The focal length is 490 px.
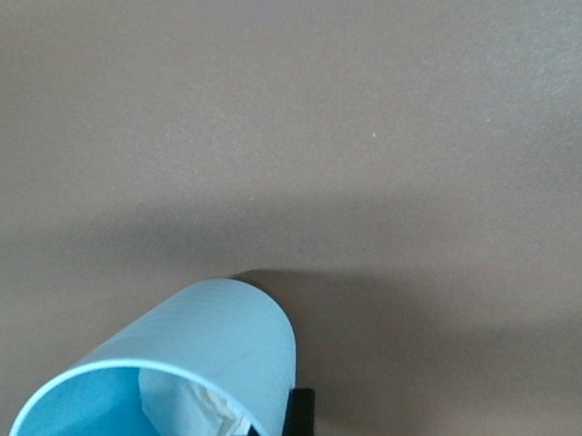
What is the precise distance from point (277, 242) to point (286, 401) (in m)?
0.07

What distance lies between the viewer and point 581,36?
0.16 m

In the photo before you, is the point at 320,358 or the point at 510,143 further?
the point at 320,358

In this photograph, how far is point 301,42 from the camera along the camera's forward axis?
188 millimetres

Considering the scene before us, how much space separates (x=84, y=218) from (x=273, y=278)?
90 mm

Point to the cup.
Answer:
[177,372]

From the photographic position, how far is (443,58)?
0.18 metres

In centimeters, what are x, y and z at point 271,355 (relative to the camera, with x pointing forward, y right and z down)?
(15.9, -0.6, 4.5)

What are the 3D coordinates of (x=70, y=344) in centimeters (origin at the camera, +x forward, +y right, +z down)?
(23.1, -10.2, 5.9)

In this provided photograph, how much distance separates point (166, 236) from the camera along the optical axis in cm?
21.2

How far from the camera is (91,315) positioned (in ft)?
0.74

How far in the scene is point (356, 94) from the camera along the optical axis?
18.6 centimetres

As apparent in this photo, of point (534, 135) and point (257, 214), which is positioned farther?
point (257, 214)

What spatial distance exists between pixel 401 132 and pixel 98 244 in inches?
5.49

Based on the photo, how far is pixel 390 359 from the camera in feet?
0.64

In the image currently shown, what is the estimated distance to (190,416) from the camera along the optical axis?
7.59 inches

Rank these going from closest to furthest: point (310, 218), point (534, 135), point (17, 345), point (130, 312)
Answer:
point (534, 135)
point (310, 218)
point (130, 312)
point (17, 345)

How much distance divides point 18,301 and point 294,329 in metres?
0.14
